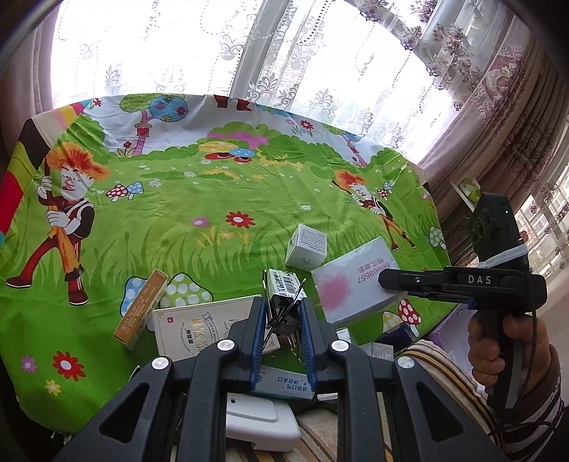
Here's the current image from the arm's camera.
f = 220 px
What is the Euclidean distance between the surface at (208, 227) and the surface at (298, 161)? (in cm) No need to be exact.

30

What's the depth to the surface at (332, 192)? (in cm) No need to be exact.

45

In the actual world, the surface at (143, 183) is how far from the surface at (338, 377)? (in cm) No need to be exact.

35

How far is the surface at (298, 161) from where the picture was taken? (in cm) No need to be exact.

48

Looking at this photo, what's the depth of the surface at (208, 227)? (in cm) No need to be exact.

28

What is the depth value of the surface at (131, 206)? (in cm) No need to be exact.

25

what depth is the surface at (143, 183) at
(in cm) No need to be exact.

29

